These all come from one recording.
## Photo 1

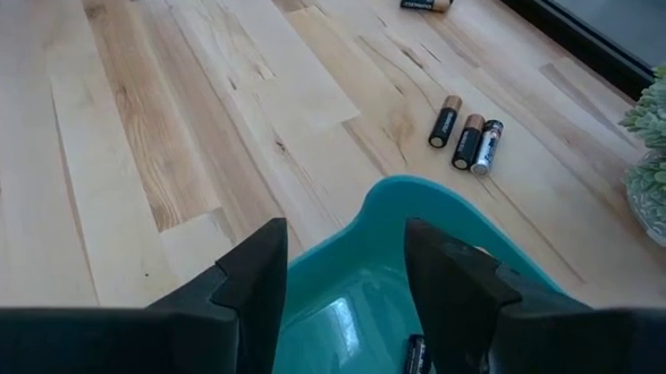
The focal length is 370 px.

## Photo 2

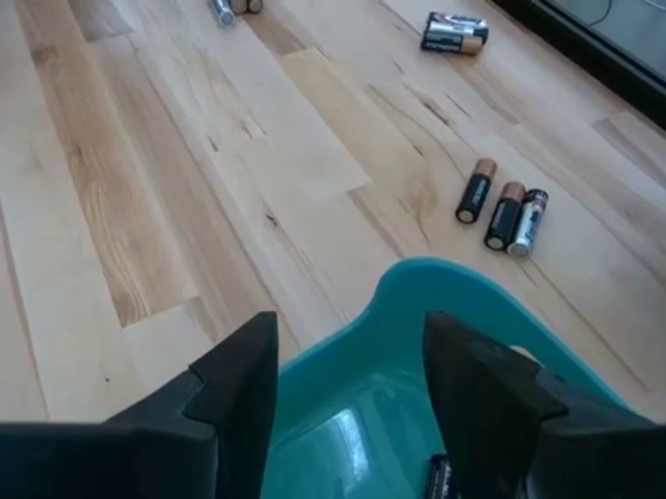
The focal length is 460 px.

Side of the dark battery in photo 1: right.
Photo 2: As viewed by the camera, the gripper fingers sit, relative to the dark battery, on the left.
